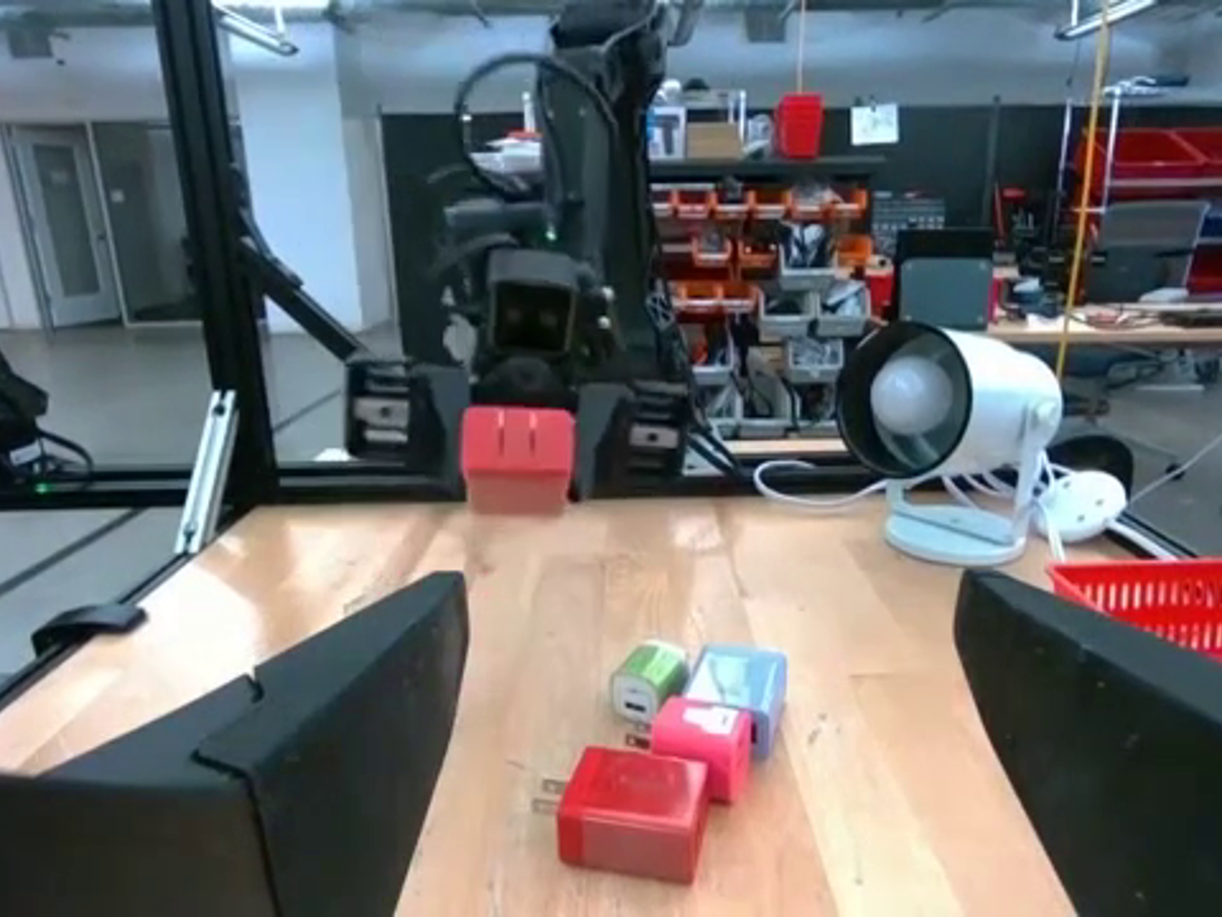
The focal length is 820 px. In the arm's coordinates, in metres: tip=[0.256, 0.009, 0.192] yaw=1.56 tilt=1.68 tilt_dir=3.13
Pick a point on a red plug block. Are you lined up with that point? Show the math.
Red plug block: pixel (635, 793)
Spot straight below the gripper: below the image
Error right in the image ≈ -0.014 m
Error up in the image ≈ 0.180 m
Image right, in the arm's axes = (cos(yaw), sin(yaw)) = (cos(1.56), sin(1.56)) = (0.011, 1.000)
Image up, in the arm's axes = (-sin(yaw), cos(yaw)) = (-1.000, 0.011)
Move = error right · image right + error up · image up = -0.014 · (0.011, 1.000) + 0.180 · (-1.000, 0.011) = (-0.180, -0.012) m
Target = tip + move = (0.256, 0.009) + (-0.180, -0.012) = (0.076, -0.003) m
Distance to move = √((-0.180)² + (-0.012)²) = 0.180 m
Lined up (within 0.02 m)? 0.180 ≥ 0.02, so no
